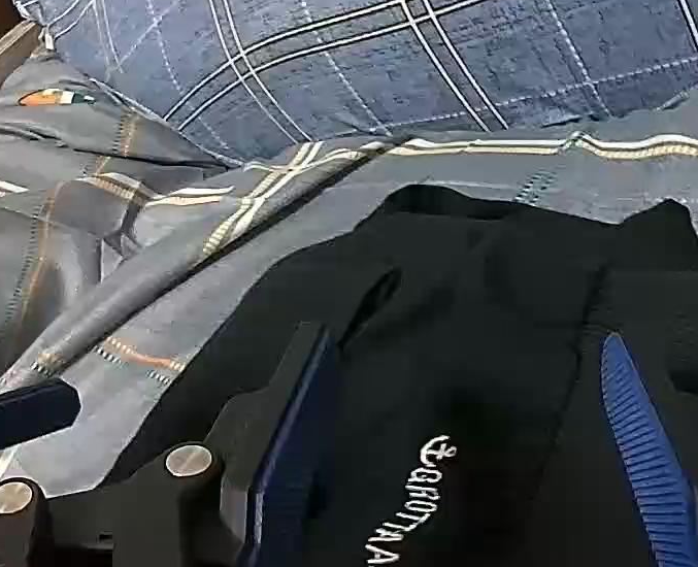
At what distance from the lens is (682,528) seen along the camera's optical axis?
7.1 cm

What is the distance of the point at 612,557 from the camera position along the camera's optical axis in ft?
0.380

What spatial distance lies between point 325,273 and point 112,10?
0.442m

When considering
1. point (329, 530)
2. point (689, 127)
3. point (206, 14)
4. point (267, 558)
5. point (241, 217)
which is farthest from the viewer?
point (206, 14)

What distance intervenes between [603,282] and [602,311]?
0.010 metres

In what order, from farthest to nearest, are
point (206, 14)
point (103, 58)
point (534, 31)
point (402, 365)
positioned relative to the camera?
point (103, 58)
point (206, 14)
point (534, 31)
point (402, 365)

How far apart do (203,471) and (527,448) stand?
0.083m

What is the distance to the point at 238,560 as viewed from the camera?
74 mm

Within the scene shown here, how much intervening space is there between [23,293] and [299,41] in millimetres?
285

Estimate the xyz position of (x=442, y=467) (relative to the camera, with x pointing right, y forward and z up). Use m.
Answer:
(0.021, 0.145, -0.044)

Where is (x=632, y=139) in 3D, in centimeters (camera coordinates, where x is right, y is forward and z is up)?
(14.2, 29.1, 7.0)

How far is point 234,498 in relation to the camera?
0.080 meters

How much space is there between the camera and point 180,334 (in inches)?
13.52

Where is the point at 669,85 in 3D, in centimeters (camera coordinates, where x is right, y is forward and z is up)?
(18.4, 31.9, 11.2)

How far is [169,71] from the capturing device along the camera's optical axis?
49.9 centimetres

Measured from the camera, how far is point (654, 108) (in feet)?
0.995

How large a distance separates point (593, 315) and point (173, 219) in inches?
15.05

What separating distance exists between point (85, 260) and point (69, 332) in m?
0.123

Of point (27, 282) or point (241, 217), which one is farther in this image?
point (27, 282)

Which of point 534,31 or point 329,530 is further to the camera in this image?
point 534,31

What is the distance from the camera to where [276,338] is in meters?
0.196

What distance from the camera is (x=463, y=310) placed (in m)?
0.171
